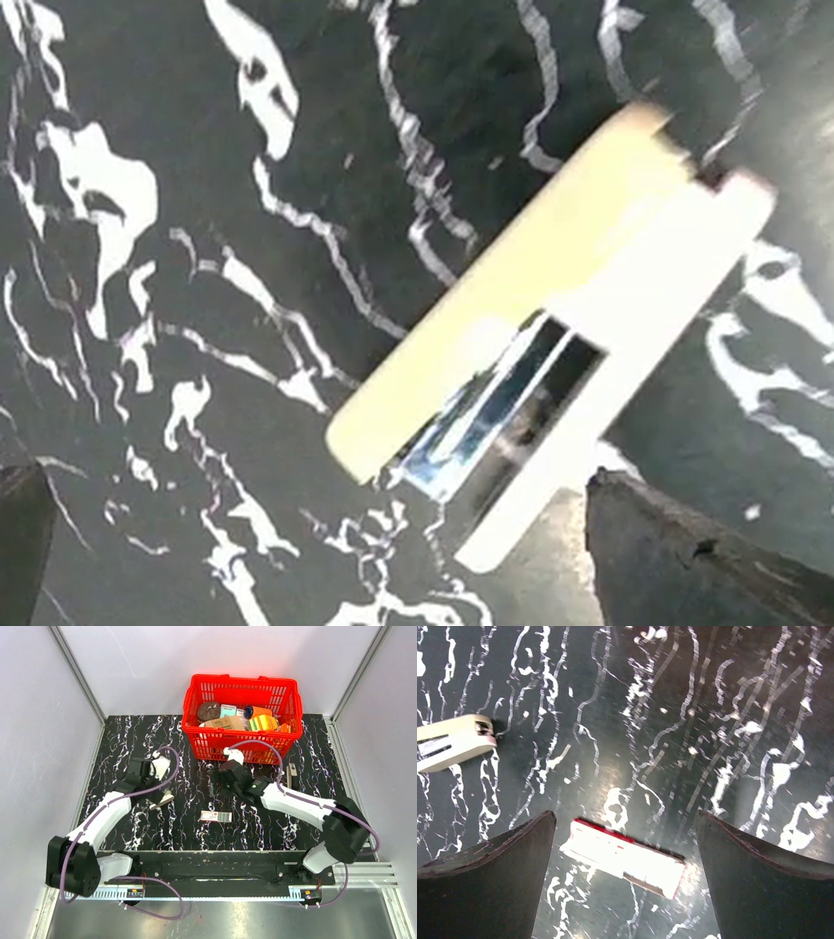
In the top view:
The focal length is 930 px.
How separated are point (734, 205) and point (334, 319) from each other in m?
0.100

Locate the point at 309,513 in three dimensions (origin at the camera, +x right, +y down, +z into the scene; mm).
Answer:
(-30, 55, 251)

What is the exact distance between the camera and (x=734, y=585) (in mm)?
98

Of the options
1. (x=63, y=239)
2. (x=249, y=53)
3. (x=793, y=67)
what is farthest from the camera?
(x=63, y=239)

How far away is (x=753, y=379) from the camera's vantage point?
221 mm

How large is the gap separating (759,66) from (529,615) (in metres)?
0.142

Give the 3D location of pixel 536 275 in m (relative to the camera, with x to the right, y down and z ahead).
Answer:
(0.024, -0.007, 0.199)

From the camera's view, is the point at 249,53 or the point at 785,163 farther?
the point at 249,53

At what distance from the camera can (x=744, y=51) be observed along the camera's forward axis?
0.210 meters

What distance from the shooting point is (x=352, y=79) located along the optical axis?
0.229 meters

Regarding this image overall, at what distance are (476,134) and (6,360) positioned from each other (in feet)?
0.496

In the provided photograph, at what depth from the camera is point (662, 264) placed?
0.194 metres

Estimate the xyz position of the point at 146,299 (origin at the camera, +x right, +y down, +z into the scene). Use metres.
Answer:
(-0.074, -0.004, 0.251)

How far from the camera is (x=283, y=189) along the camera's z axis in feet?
0.779

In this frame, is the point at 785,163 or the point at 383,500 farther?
the point at 383,500

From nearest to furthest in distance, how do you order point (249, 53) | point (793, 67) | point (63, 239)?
point (793, 67), point (249, 53), point (63, 239)

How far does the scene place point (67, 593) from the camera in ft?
0.900

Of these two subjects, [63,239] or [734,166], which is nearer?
[734,166]

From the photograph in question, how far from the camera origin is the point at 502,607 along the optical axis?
0.244 m

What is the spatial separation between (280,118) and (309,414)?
77 millimetres

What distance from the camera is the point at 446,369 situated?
205 millimetres

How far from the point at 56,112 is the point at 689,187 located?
16.4cm

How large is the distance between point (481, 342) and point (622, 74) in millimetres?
68
